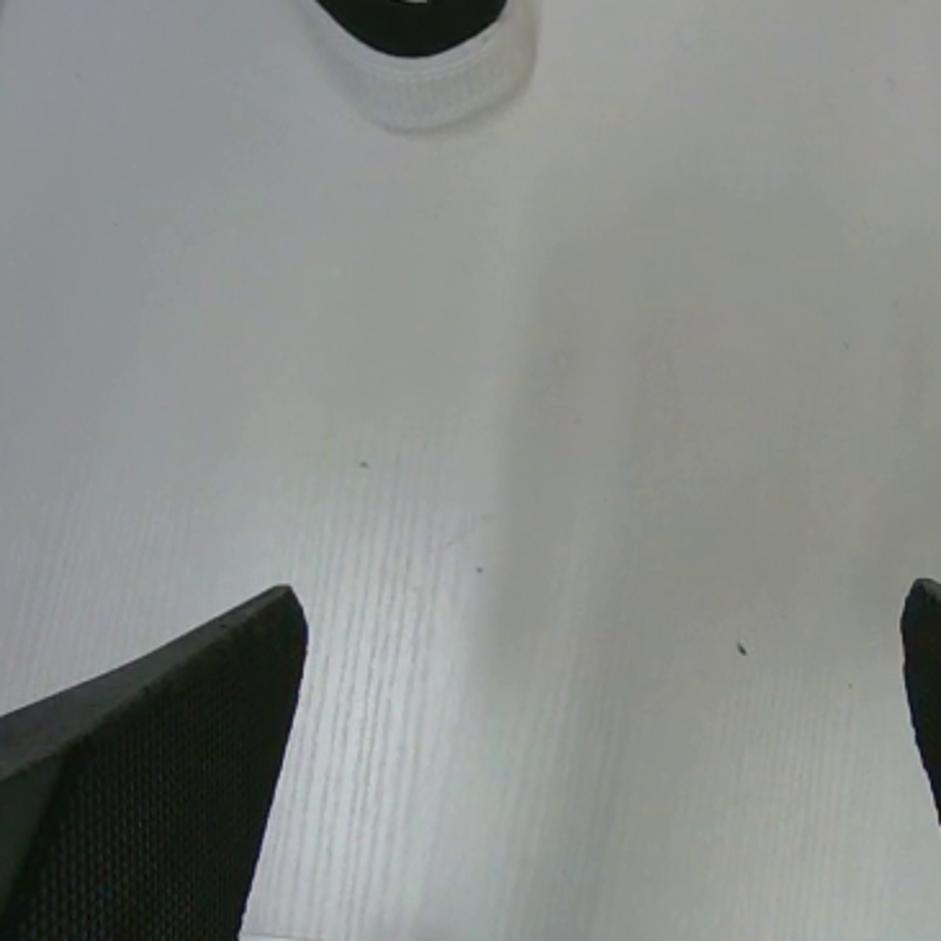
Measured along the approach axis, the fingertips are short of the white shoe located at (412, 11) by 25.1 centimetres.
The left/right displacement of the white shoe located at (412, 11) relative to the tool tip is 6.2 centimetres to the left.
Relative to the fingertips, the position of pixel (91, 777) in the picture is lower.
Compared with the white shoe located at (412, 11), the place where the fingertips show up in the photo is lower.
